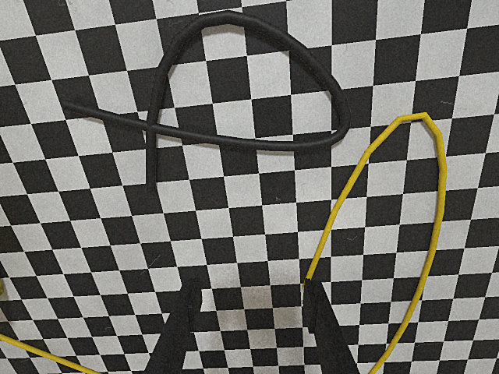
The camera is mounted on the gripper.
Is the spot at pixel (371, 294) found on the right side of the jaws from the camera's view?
Yes

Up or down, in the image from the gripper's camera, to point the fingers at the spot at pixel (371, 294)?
Down

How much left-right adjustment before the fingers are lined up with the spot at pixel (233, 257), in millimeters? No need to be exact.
Left 12 mm

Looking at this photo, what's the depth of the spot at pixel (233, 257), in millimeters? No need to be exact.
166 mm

